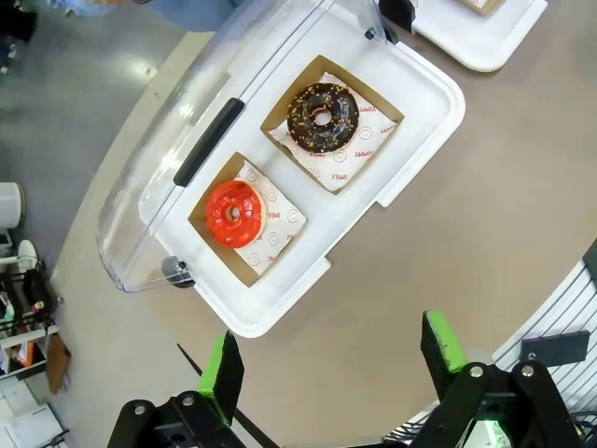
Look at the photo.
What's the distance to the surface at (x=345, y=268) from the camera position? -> 44.8 cm
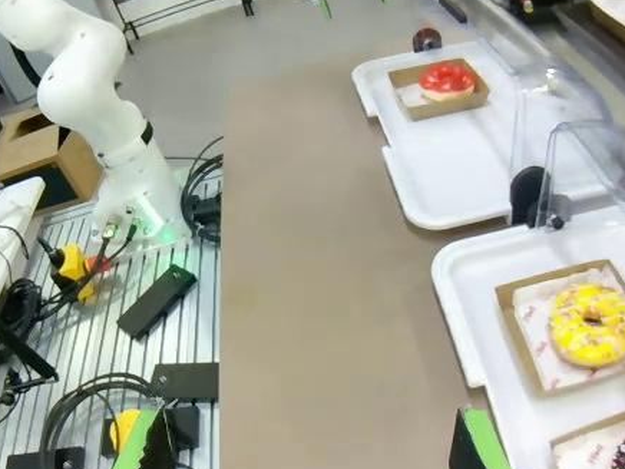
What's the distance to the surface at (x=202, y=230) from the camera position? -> 93.6 cm
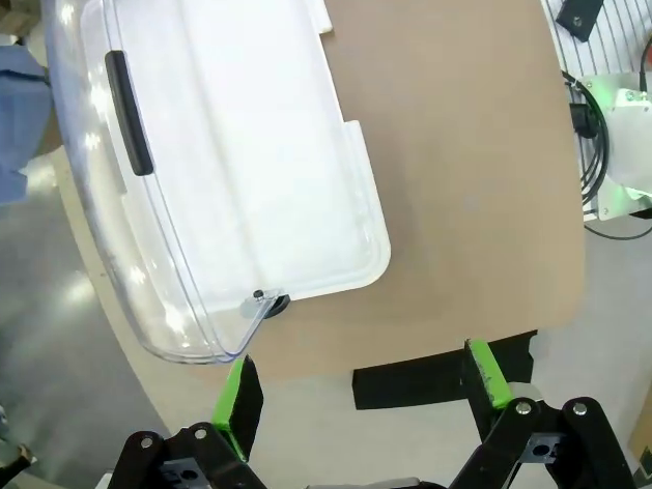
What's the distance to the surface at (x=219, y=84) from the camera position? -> 39.0 cm
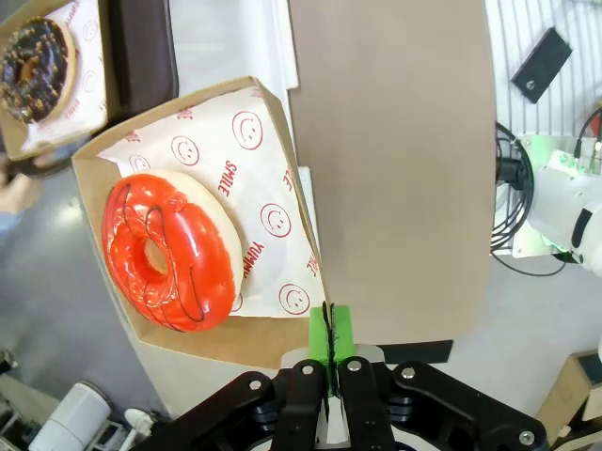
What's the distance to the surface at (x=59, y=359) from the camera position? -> 228.6 cm
